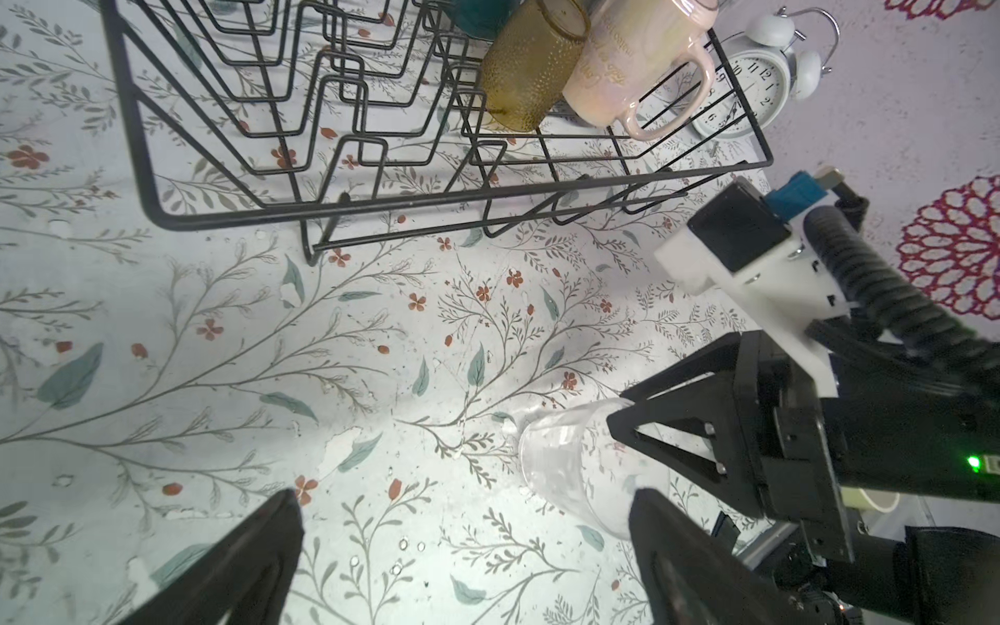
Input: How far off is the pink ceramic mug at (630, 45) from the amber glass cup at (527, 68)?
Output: About 9.9 centimeters.
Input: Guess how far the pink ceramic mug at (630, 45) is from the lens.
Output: About 29.5 centimeters.
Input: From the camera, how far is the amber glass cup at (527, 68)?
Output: About 27.4 centimeters.
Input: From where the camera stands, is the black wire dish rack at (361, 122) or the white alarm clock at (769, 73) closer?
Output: The black wire dish rack.
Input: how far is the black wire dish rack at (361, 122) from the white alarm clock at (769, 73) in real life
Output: About 48.5 centimeters.
